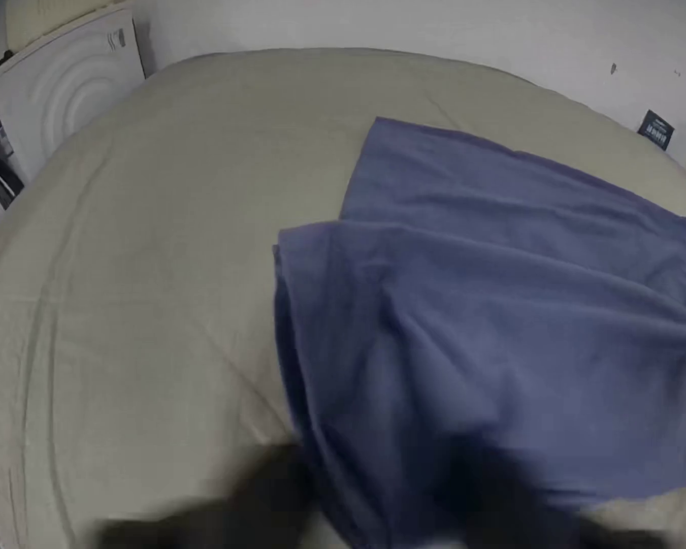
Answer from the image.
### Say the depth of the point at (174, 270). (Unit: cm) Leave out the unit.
16.6

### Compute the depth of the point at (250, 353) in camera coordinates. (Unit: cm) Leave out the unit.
13.3

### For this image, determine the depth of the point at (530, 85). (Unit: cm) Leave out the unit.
59.7

